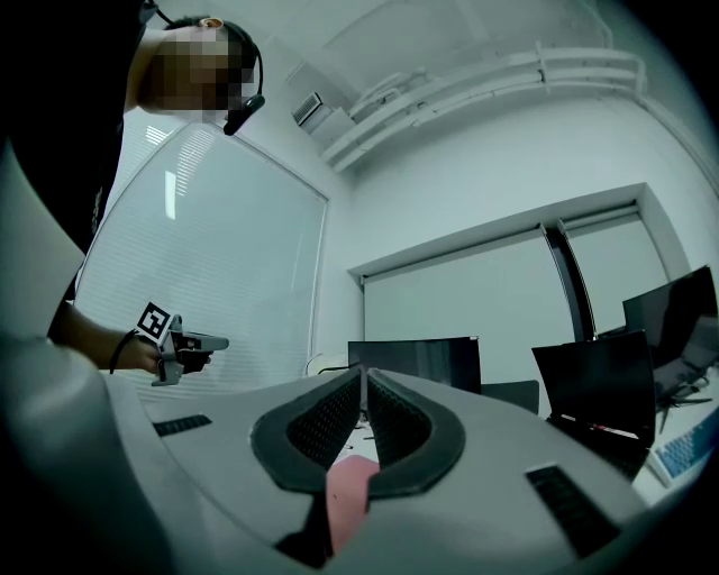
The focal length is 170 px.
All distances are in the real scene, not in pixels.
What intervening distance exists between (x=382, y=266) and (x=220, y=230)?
1.053 m

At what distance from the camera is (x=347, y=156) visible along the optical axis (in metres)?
1.370

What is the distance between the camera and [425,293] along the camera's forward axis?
1.049 metres

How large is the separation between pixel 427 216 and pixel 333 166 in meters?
1.146

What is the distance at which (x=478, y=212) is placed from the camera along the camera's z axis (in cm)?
80.5

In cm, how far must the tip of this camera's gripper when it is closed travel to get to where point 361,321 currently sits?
127.9

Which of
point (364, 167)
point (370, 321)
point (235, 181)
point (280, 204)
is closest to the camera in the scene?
point (235, 181)

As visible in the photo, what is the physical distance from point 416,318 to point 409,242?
0.492 m

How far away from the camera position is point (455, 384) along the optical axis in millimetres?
515

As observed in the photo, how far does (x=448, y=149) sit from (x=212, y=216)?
65.33 inches

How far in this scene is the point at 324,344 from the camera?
1.033 metres

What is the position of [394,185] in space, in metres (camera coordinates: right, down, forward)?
(0.278, -0.852, 1.297)

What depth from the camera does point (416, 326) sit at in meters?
1.028

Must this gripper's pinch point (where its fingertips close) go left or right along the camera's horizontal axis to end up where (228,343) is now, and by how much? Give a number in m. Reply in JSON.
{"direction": "left", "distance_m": 0.284}

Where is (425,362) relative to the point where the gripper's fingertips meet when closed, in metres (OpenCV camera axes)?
(0.254, 0.242, 0.502)

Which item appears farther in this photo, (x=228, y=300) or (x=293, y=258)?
(x=293, y=258)

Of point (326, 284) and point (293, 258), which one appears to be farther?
point (326, 284)

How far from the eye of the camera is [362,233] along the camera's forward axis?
4.503 feet

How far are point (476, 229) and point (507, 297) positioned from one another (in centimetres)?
40.3

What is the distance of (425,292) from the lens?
3.448 feet

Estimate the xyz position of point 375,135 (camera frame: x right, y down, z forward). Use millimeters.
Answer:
(118, -1298, 1167)

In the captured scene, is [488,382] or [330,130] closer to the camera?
[488,382]

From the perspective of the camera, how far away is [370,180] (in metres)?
1.554

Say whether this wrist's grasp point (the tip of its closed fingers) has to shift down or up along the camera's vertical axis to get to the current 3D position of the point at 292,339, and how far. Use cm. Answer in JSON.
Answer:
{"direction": "down", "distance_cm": 24.8}

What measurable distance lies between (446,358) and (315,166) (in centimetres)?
169.6

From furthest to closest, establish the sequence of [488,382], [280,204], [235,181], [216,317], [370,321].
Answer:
[370,321]
[280,204]
[235,181]
[488,382]
[216,317]

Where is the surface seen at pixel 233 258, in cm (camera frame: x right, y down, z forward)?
(-64.7, -14.0, 72.8)
